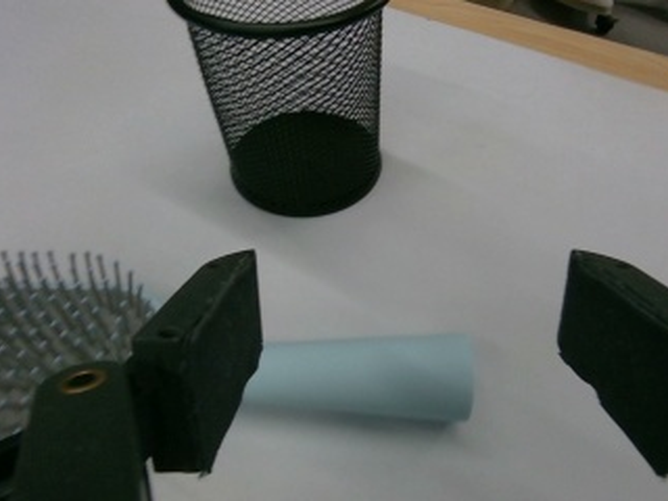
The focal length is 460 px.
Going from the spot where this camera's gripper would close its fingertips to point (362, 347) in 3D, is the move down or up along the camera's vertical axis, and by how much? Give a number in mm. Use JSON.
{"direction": "down", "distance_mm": 28}

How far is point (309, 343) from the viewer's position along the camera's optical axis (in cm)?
17.1

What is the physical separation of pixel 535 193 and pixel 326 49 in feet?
0.45

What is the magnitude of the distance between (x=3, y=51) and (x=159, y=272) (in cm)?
25.5

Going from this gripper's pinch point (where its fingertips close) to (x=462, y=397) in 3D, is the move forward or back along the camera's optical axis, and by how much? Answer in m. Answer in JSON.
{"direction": "forward", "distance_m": 0.037}

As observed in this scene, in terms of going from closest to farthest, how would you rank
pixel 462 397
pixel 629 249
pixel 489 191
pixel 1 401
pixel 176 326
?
pixel 176 326 < pixel 462 397 < pixel 1 401 < pixel 629 249 < pixel 489 191

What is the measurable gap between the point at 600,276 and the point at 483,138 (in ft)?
0.66

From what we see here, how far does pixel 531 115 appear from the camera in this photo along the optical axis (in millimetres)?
279

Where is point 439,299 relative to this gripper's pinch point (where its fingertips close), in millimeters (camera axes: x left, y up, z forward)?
(-29, -15, 86)

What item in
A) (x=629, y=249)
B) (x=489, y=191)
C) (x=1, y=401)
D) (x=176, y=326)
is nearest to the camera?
(x=176, y=326)

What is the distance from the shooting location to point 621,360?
7.7 cm

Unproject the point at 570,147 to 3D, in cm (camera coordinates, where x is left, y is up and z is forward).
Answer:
(-14.1, 6.2, 25.8)

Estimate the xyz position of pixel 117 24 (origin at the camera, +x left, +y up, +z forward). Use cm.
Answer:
(16.8, 17.8, 36.8)

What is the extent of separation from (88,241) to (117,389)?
0.19 m

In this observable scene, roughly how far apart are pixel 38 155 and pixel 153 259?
113mm

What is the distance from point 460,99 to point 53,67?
11.03 inches

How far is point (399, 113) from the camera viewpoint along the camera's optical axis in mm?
283

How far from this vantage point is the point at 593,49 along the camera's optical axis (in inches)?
14.24

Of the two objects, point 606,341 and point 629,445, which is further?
point 629,445

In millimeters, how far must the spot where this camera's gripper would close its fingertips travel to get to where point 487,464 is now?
89

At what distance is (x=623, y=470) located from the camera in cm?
15.0

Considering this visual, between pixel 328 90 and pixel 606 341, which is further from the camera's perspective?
pixel 328 90

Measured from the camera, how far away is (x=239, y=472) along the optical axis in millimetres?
158

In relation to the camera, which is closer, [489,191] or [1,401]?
[1,401]

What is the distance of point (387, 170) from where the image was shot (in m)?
0.25

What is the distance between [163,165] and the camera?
0.854 feet

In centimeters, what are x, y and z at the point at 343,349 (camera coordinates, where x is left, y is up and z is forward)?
(-0.4, -3.6, 16.3)
